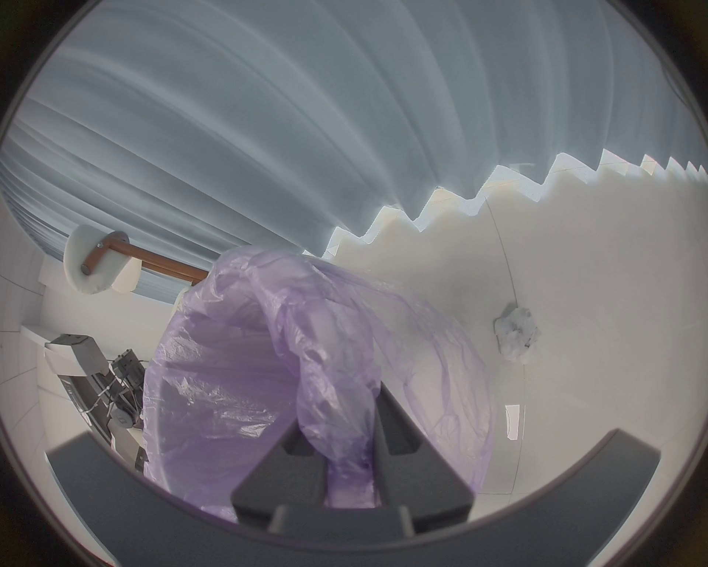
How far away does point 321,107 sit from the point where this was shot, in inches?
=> The depth is 11.8 in.
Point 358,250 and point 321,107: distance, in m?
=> My estimate is 0.471 m.
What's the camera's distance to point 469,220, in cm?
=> I'd estimate 48.0 cm.
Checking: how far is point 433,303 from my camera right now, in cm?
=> Its depth is about 47.8 cm.
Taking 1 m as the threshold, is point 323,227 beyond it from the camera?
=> No.
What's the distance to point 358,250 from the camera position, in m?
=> Maybe 0.703 m.
